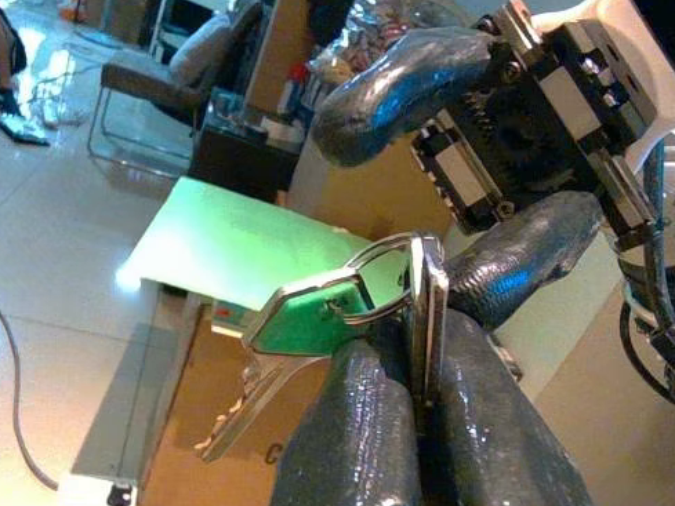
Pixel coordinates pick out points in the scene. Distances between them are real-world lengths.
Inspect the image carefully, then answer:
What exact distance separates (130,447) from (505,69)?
1.131 metres

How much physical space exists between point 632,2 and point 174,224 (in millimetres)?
816

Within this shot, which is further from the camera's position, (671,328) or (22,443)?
(22,443)

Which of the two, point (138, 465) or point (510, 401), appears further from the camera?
point (138, 465)

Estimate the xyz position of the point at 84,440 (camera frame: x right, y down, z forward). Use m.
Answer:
(-0.483, 0.360, 1.071)

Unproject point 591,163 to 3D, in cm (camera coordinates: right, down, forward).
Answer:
(7.0, -2.5, 15.4)

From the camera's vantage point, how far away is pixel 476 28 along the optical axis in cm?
14.7

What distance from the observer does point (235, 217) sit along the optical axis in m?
0.993

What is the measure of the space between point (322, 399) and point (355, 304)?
0.036 metres

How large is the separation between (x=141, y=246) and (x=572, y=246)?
0.755 metres

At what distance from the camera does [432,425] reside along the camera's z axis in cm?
6.9

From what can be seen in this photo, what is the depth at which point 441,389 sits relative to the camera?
0.070 meters

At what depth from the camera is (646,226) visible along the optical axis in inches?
6.04

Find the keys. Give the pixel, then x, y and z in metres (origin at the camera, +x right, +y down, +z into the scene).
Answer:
(316,338), at (-0.004, 0.016, 0.106)

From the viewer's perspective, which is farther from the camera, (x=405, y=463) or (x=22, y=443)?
(x=22, y=443)

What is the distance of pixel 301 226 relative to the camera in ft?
3.513

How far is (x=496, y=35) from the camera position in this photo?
0.489 ft

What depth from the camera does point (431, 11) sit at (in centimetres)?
120.1
